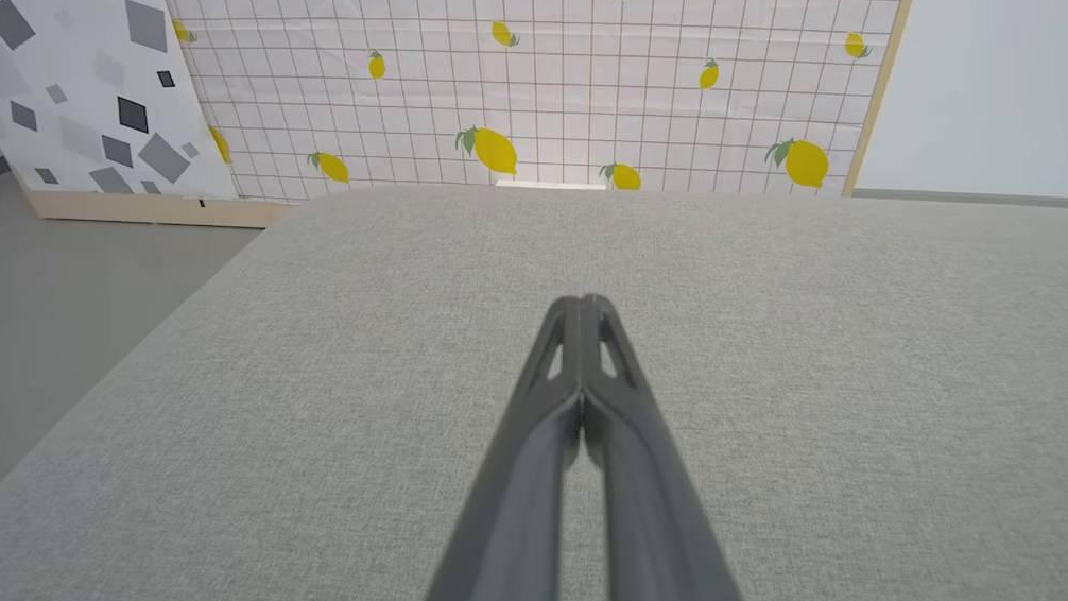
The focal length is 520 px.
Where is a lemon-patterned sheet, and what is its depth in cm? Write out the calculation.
Position in the image: (626, 51)
Opposite edges: (187, 56), (882, 56)
Apparent size = 882 - 187 = 695 px
True size ≈ 124.4 cm
Distance = focal length × true size / apparent size = 520 × 124.4 / 695 = 93.1 cm
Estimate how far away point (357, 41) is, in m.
0.908
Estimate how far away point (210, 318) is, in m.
0.352
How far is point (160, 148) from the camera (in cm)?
106.3
